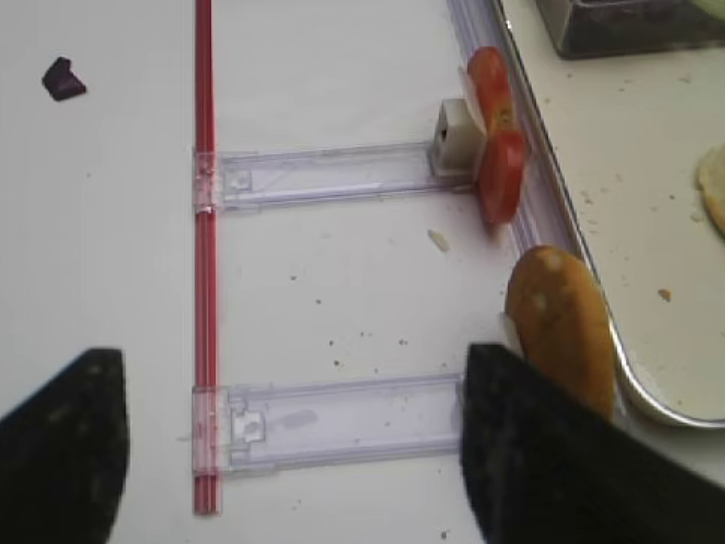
Image up/down needed from the gripper's centerline for the red strip: Down
forward reach from the gripper tips to the red strip: 6 inches
